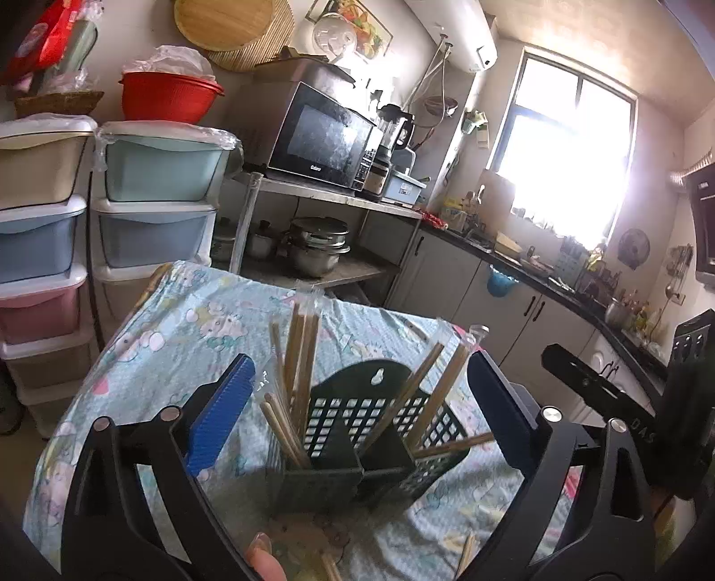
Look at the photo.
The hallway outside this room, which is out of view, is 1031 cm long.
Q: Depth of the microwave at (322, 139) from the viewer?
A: Estimated at 29.3in.
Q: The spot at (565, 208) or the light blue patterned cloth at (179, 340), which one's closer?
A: The light blue patterned cloth at (179, 340) is the nearer one.
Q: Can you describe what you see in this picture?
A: My gripper is over a table in a kitchen, in front of a dark plastic basket holding chopsticks, with stacked drawers, metal shelving and a counter under a bright window behind it.
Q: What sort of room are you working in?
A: I'm working in a kitchen.
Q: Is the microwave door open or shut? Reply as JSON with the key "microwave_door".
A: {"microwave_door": "shut"}
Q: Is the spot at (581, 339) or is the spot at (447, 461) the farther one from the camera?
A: The spot at (581, 339), I'd say.
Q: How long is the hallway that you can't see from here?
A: The hallway is 1031 cm long.
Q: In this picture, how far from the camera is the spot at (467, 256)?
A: Estimated at 58.3in.
